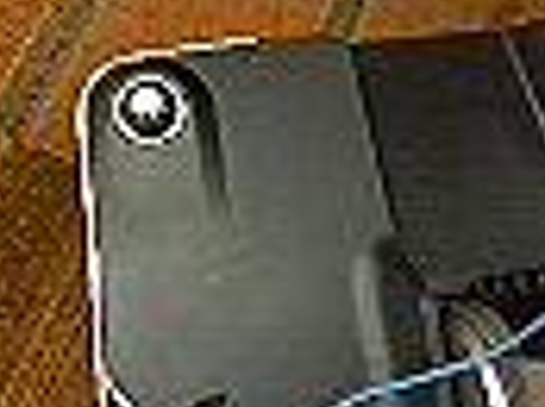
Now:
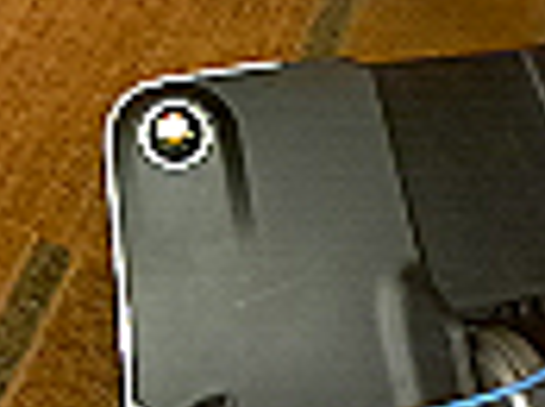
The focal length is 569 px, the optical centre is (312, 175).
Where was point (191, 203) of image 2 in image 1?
[165, 178]
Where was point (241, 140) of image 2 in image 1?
[216, 116]
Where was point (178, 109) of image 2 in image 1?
[153, 84]
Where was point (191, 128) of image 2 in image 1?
[166, 103]
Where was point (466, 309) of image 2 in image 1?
[441, 285]
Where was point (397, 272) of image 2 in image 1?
[372, 247]
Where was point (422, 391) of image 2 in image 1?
[395, 364]
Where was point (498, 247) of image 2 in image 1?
[473, 224]
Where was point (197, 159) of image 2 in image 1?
[172, 134]
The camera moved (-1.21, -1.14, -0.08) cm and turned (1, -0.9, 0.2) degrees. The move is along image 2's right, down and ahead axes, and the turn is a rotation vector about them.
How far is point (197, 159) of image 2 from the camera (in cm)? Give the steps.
Match in image 1: (172, 134)
Lens distortion: small
With the camera's turn undone = (172, 134) rotated by (-1, 0.9, -0.2) degrees = (181, 145)
Shift in x = 181 - 197 = -16 px
Pixels from centre = 181 - 312 = -131 px
Depth = (focal length · move right - pixels from centre · move ahead) / shift = (569 · (-1.21) - (-131) · (-0.08)) / (-16) = (-688.49 - 10.48) / (-16) = -698.97 / (-16) = 43.7 cm
